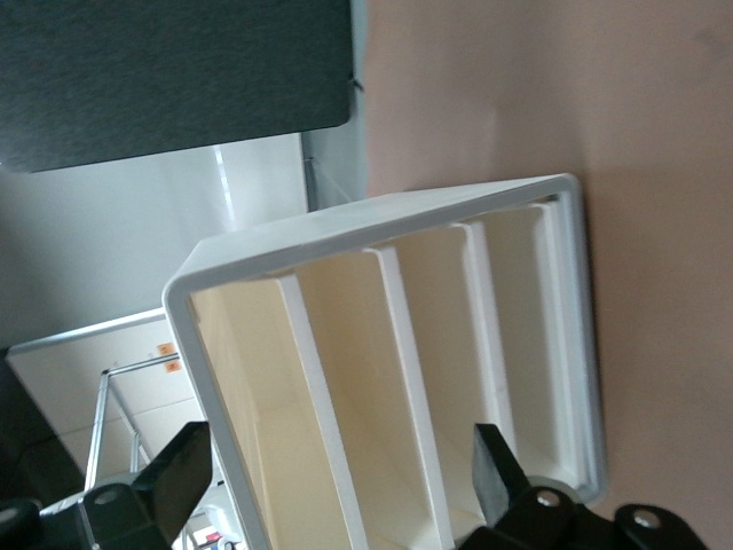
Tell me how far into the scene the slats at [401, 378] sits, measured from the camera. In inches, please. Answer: 12.7 in.
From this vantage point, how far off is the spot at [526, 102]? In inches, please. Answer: 14.4 in.
